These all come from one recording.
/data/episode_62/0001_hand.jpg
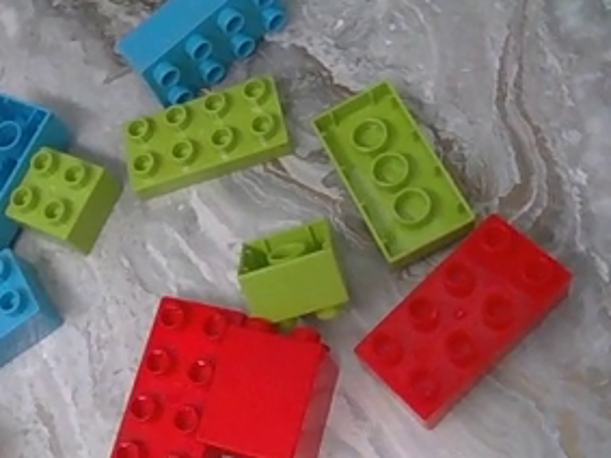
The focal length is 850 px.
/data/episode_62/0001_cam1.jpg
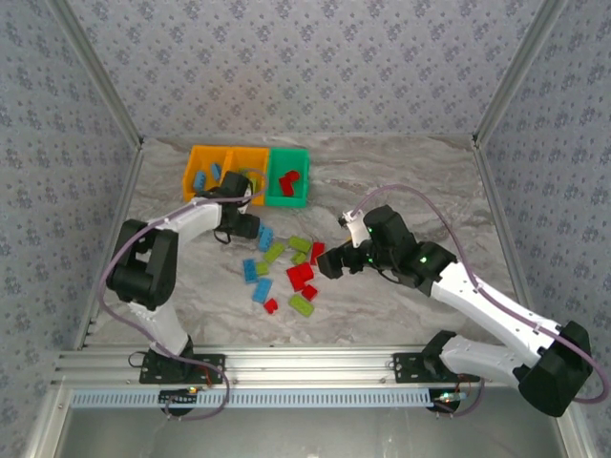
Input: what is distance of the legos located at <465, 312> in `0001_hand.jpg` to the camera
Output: About 26.2 cm
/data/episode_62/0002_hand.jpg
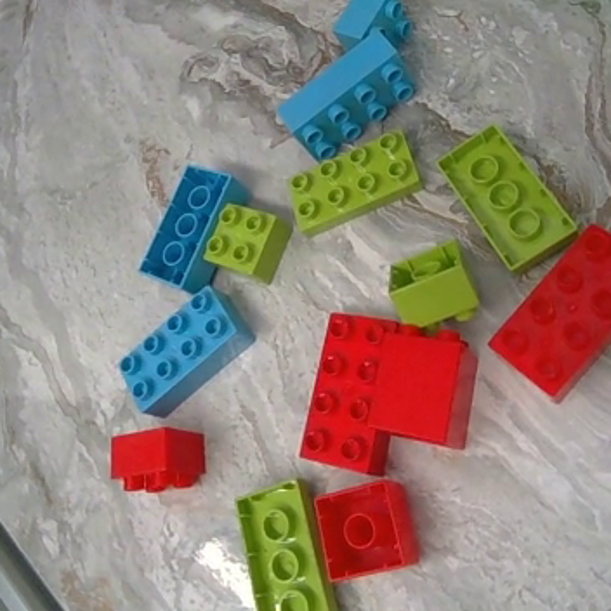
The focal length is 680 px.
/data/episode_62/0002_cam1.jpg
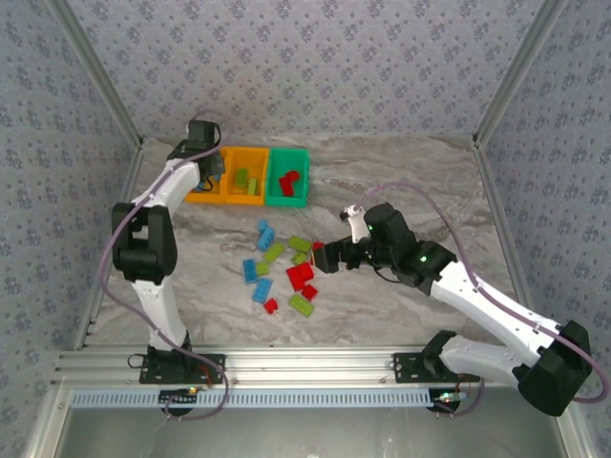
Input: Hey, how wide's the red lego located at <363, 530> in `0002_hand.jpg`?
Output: About 3.6 cm
